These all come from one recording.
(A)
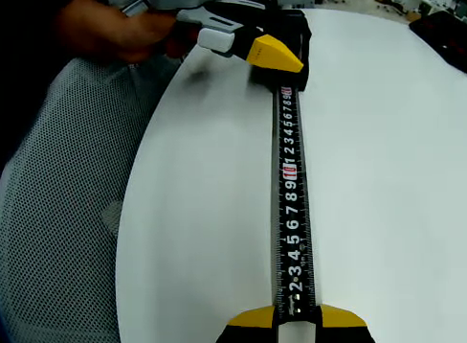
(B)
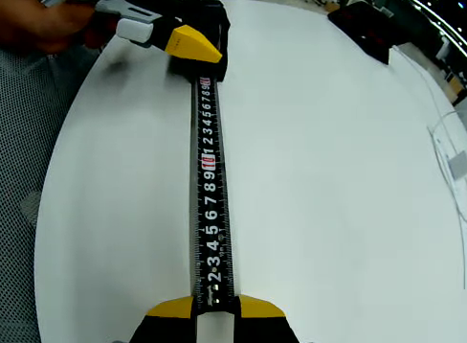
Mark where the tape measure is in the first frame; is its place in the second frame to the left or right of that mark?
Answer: left
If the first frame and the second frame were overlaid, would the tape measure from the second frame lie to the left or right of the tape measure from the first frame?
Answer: left
